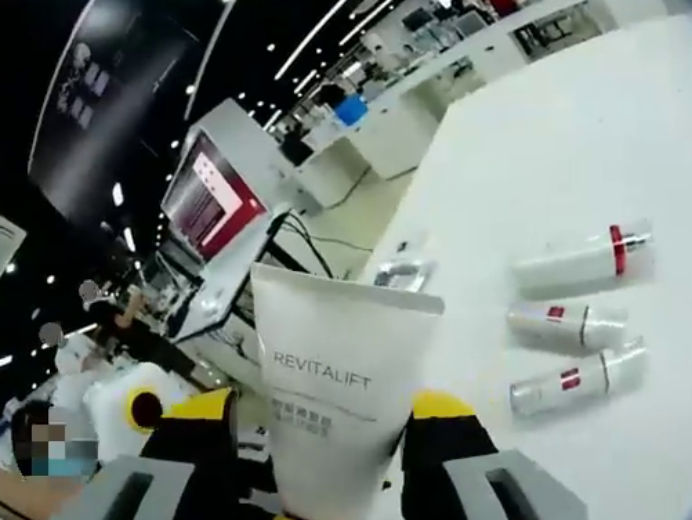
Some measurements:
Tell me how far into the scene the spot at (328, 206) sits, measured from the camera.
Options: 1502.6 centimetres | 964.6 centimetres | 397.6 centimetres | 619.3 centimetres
397.6 centimetres
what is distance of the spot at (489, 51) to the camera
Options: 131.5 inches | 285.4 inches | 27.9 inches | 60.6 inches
60.6 inches
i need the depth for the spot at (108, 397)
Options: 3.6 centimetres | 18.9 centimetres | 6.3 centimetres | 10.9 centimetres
10.9 centimetres
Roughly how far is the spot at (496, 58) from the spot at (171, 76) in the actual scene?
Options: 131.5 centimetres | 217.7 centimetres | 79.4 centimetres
217.7 centimetres
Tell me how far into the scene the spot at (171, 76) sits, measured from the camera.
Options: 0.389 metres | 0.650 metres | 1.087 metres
0.389 metres
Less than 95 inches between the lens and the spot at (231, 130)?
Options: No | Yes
No
